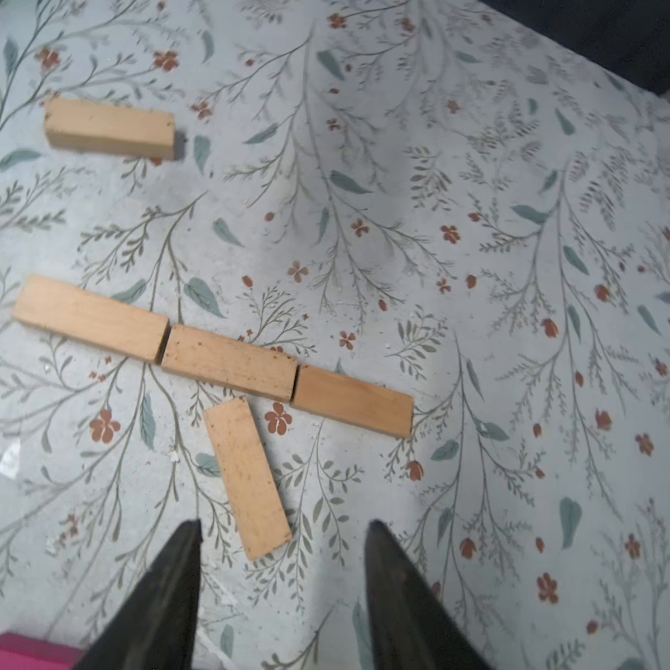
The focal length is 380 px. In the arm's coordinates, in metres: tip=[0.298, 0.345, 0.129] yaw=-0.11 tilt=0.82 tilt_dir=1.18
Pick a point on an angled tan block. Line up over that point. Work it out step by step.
Angled tan block: pixel (247, 479)
Spot straight below the gripper: (227, 500)
Offset right in the image ≈ 0.010 m
Offset up in the image ≈ 0.010 m
Image right, in the arm's axes = (cos(yaw), sin(yaw)) = (cos(-0.11), sin(-0.11)) = (0.994, -0.110)
Image up, in the arm's axes = (-sin(yaw), cos(yaw)) = (0.110, 0.994)
Move = offset right × image right + offset up × image up = 0.010 × (0.994, -0.110) + 0.010 × (0.110, 0.994) = (0.011, 0.009) m
Goal = tip + move = (0.298, 0.345) + (0.011, 0.009) = (0.309, 0.354) m
Length of the move = √(0.011² + 0.009²) = 0.014 m
Lined up to begin with (within 0.02 m)? 0.014 < 0.02, so yes
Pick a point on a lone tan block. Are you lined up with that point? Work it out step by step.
Lone tan block: pixel (109, 128)
Spot straight below the gripper: (227, 500)
Offset right in the image ≈ -0.086 m
Offset up in the image ≈ 0.206 m
Image right, in the arm's axes = (cos(yaw), sin(yaw)) = (cos(-0.11), sin(-0.11)) = (0.994, -0.110)
Image up, in the arm's axes = (-sin(yaw), cos(yaw)) = (0.110, 0.994)
Move = offset right × image right + offset up × image up = -0.086 × (0.994, -0.110) + 0.206 × (0.110, 0.994) = (-0.063, 0.214) m
Goal = tip + move = (0.298, 0.345) + (-0.063, 0.214) = (0.235, 0.559) m
Length of the move = √((-0.063)² + 0.214²) = 0.223 m
Lined up (within 0.02 m)? 0.223 ≥ 0.02, so no
